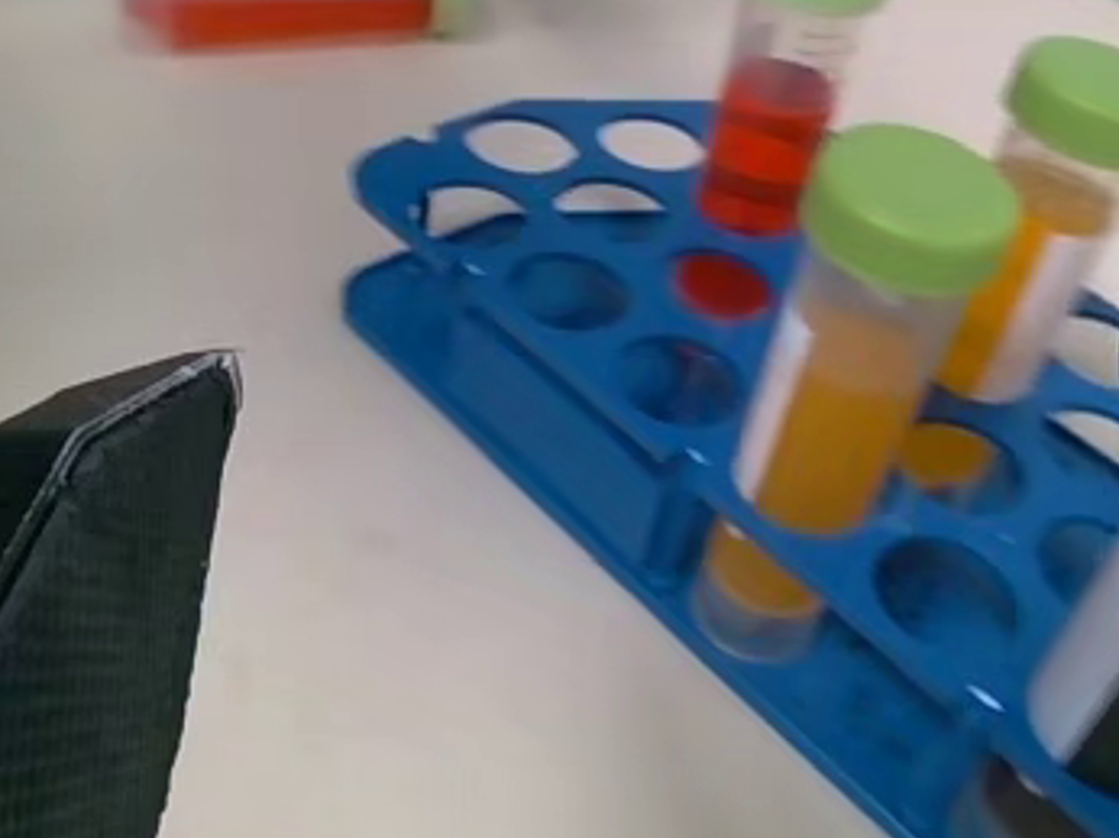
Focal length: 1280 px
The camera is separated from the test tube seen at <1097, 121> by 23.3 centimetres.
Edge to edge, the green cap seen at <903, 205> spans 3.1 centimetres.
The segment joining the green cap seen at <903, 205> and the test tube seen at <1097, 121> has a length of 6.2 centimetres.
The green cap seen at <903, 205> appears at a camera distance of 19.5 centimetres.
